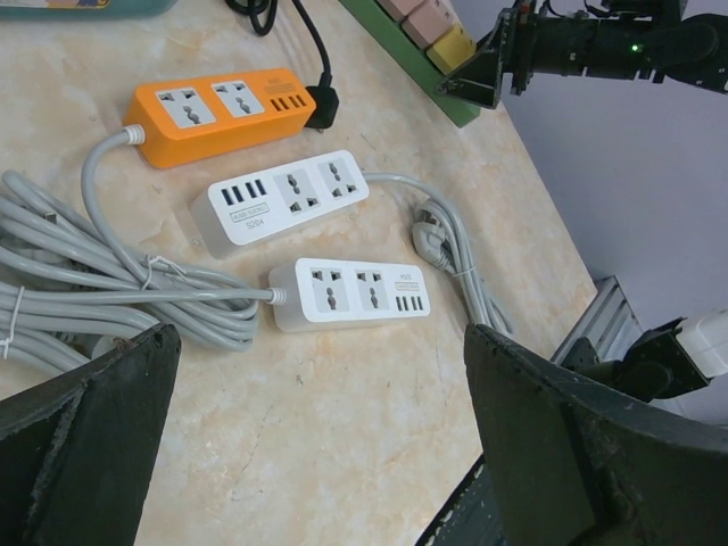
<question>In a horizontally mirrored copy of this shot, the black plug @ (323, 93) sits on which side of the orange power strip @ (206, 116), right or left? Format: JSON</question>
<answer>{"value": "left"}</answer>
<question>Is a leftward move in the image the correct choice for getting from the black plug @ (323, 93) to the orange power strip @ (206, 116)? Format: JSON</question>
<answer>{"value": "yes"}</answer>
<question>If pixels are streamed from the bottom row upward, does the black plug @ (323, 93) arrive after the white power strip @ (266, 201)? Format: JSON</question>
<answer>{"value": "yes"}</answer>
